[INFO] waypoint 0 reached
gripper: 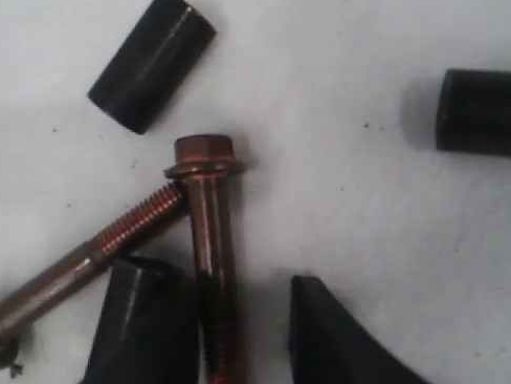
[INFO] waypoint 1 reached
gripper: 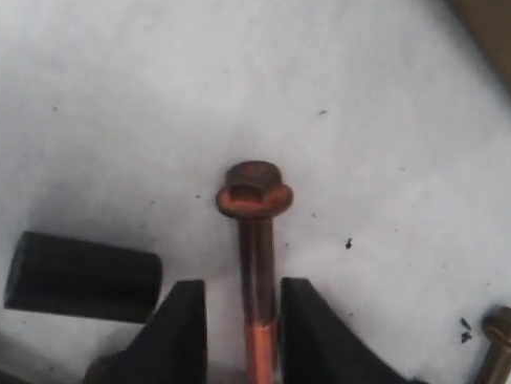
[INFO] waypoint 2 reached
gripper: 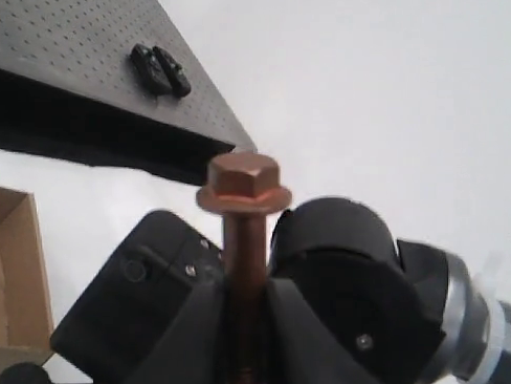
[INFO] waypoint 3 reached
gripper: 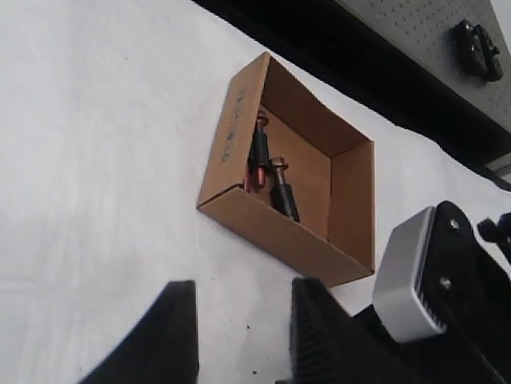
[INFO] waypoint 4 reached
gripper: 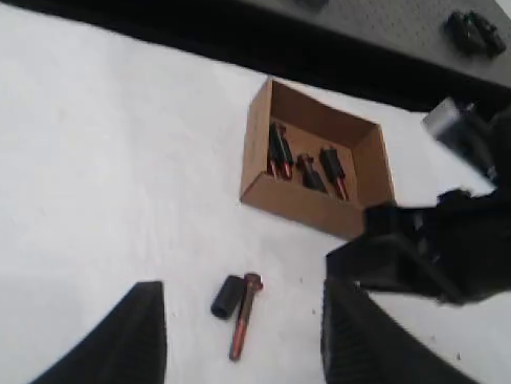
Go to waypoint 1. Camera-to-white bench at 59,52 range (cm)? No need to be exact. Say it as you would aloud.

eleven centimetres

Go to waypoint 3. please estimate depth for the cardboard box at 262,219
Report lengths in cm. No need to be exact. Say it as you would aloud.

thirty-eight centimetres

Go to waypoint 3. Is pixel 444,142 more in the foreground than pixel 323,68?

no

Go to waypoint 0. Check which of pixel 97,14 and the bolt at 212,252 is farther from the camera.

pixel 97,14

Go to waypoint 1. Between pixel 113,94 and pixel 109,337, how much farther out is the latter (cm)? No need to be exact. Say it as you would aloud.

two centimetres

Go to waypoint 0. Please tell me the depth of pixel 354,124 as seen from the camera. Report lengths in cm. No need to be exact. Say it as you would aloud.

twelve centimetres

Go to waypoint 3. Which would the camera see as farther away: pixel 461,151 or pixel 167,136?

pixel 461,151

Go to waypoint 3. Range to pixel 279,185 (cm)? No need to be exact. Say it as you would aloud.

forty-four centimetres

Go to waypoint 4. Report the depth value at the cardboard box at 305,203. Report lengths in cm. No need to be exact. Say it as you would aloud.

forty-nine centimetres

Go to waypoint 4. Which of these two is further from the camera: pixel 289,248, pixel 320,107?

pixel 320,107

